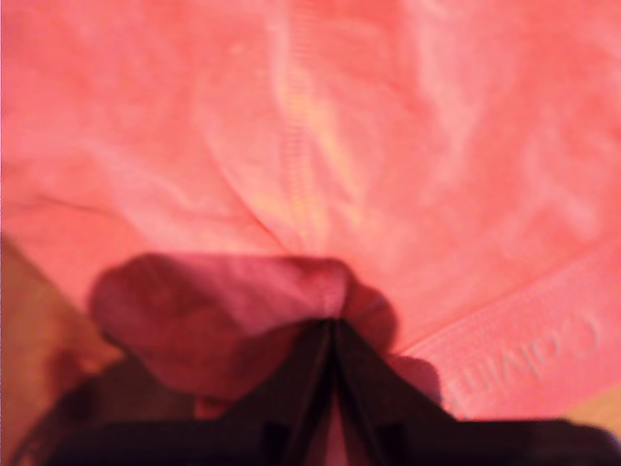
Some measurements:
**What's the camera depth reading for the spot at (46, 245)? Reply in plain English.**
The picture puts the spot at (46, 245) at a depth of 0.131m.

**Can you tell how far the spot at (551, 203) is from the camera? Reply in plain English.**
The camera is separated from the spot at (551, 203) by 0.128m.

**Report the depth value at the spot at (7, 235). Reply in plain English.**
Seen from the camera, the spot at (7, 235) lies at a depth of 0.131m.

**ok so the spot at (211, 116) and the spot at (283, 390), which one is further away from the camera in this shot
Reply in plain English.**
Comparing how far the spot at (211, 116) and the spot at (283, 390) are from the camera, the farther is the spot at (211, 116).

